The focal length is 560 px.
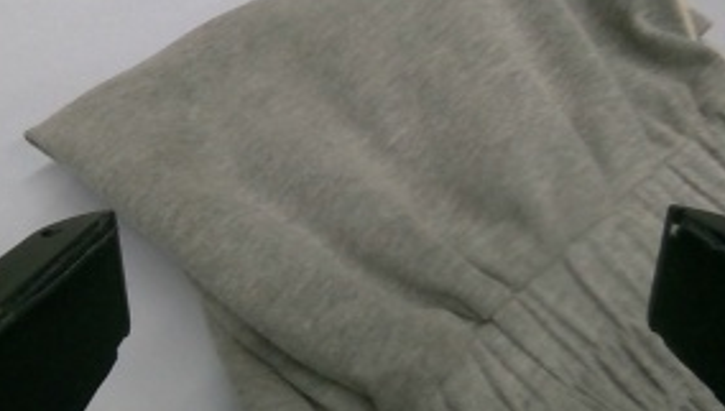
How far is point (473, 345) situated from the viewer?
136 mm

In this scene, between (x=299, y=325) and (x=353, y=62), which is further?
(x=353, y=62)

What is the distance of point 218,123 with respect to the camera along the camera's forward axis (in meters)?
0.18

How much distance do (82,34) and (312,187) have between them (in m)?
0.12

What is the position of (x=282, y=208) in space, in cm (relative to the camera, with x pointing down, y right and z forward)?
(0.1, -2.4, 16.4)

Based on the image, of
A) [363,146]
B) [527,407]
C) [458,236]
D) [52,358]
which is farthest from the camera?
[363,146]

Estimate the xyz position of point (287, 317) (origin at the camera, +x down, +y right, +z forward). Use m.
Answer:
(0.027, -0.019, 0.135)

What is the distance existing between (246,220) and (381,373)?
54 millimetres

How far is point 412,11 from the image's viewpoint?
19.7 centimetres

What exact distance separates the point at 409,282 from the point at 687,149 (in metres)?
0.10

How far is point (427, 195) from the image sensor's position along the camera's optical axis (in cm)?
16.5

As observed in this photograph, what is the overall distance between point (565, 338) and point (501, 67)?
87 mm

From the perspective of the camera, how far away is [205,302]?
152mm

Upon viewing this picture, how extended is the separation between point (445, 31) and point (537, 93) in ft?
0.13

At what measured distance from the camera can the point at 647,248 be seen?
15.5 cm

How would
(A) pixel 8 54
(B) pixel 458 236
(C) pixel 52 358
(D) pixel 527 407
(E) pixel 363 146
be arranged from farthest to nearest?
(A) pixel 8 54 → (E) pixel 363 146 → (B) pixel 458 236 → (D) pixel 527 407 → (C) pixel 52 358

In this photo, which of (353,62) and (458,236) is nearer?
(458,236)

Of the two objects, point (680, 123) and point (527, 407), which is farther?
point (680, 123)

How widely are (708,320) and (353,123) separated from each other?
0.12 metres

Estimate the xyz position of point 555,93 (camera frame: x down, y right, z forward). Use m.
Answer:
(-0.037, 0.063, 0.184)

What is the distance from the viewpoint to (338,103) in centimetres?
18.5

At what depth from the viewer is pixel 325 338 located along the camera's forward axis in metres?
0.13

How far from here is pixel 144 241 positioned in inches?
6.78
